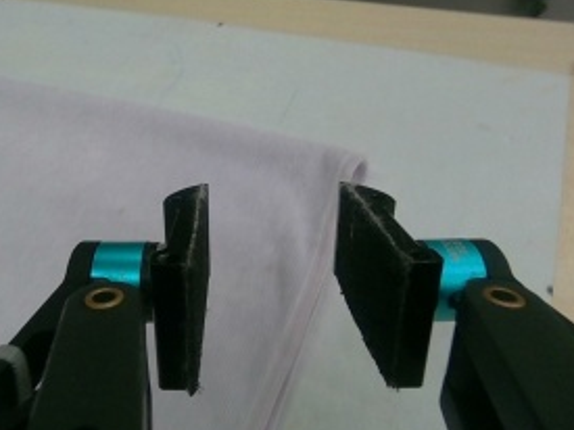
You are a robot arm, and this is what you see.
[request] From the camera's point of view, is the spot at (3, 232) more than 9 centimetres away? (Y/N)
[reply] Y
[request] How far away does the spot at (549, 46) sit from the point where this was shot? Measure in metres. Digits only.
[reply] 0.286
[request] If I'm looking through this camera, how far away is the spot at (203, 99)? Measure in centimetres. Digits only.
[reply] 24.7
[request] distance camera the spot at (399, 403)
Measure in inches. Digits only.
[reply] 6.0
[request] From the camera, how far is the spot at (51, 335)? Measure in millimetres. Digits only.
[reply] 66
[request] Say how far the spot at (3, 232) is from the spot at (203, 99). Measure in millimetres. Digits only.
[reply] 124
